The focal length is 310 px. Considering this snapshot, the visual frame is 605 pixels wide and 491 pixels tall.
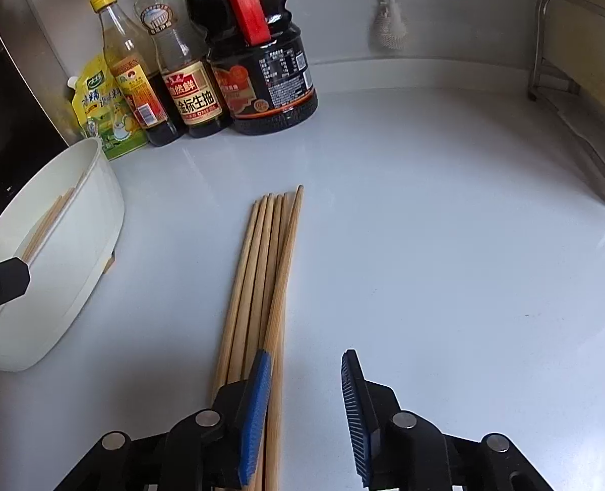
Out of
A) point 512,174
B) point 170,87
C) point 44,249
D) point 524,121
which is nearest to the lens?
point 44,249

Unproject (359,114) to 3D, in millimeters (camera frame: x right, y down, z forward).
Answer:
(61, -145, 313)

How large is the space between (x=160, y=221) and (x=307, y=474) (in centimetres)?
24.4

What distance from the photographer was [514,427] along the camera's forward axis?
0.349 feet

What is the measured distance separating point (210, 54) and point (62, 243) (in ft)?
0.753

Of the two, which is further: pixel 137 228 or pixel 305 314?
pixel 137 228

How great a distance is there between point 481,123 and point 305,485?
0.345 metres

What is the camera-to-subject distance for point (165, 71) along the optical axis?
0.294m

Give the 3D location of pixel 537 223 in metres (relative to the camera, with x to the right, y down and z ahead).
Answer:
(0.170, -0.023, 0.179)

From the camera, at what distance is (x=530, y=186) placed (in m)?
0.202

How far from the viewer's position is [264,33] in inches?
9.33

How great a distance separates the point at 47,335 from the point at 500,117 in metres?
0.488

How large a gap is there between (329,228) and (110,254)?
7.76 inches

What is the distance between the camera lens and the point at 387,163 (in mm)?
248

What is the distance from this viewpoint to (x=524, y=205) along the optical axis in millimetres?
192

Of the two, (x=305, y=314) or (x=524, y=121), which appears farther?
(x=524, y=121)

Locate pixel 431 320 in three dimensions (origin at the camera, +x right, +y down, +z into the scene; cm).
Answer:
(7.1, 3.9, 15.6)

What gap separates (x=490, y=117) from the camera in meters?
0.275

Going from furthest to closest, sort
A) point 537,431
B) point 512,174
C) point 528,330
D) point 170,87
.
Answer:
point 170,87 > point 512,174 > point 528,330 > point 537,431

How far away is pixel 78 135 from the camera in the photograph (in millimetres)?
392

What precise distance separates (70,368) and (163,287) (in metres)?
0.111

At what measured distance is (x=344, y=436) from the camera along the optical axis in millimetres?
127

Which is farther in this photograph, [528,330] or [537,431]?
[528,330]
